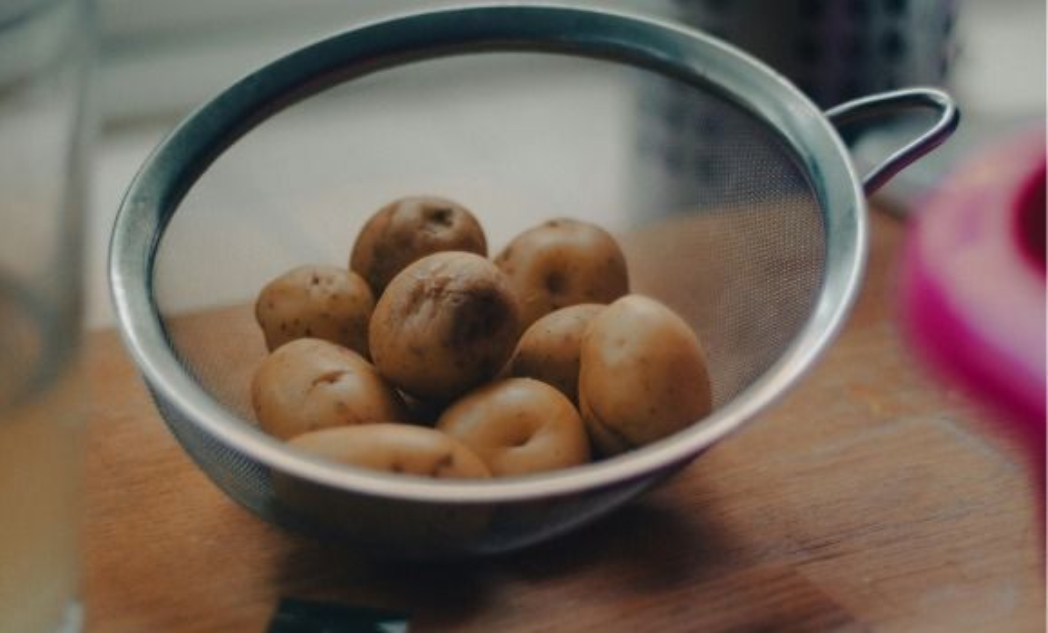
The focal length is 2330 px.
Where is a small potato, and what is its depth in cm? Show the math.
Pixel: (395, 451)
Opposite edges: (288, 442), (485, 467)
Size in pixels = √((485 − 288)² + (467 − 442)²) = 199 px
Physical size ≈ 5.3 cm
Distance = focal length × physical size / size in pixels = 2330 × 5.3 / 199 = 62.1 cm
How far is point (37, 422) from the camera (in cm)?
63.4
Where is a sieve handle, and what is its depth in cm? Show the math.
Pixel: (896, 107)
Opposite edges: (837, 127), (960, 113)
Size in pixels = √((960 − 837)² + (127 − 113)²) = 124 px
Physical size ≈ 3.7 cm
Distance = focal length × physical size / size in pixels = 2330 × 3.7 / 124 = 69.5 cm
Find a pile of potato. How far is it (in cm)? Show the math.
Pixel: (473, 349)
Opposite edges: (266, 342), (701, 357)
Size in pixels = √((701 − 266)² + (357 − 342)²) = 435 px
Physical size ≈ 12.2 cm
Distance = focal length × physical size / size in pixels = 2330 × 12.2 / 435 = 65.3 cm
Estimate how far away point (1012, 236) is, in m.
0.511
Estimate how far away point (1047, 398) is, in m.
0.489
